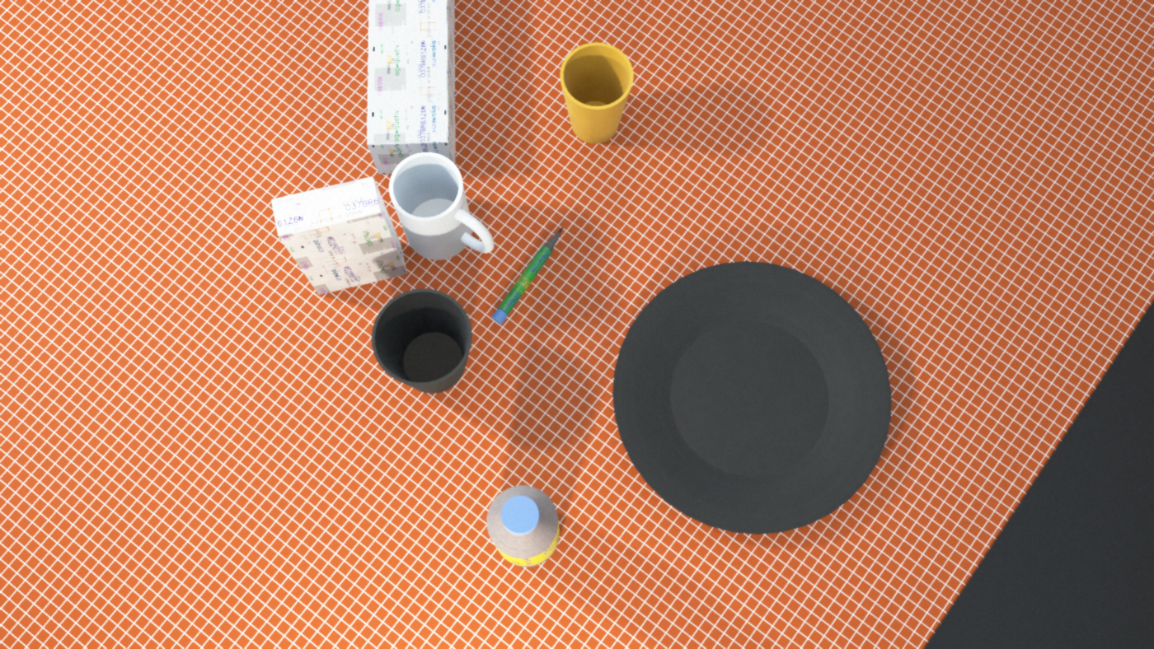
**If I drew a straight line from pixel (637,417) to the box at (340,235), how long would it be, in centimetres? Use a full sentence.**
Between pixel (637,417) and the box at (340,235), the distance is 31.9 cm.

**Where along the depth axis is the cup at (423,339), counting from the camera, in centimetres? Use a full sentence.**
The camera is separated from the cup at (423,339) by 117.6 cm.

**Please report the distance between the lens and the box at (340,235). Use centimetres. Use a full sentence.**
The camera sees the box at (340,235) at a depth of 105.9 cm.

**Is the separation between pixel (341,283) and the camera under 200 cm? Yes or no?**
yes

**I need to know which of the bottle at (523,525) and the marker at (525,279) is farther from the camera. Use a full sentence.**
From the camera's viewpoint, the farther of the bottle at (523,525) and the marker at (525,279) is the marker.

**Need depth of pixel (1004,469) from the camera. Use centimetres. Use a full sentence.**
Relative to the camera, pixel (1004,469) sits at a depth of 114.9 cm.

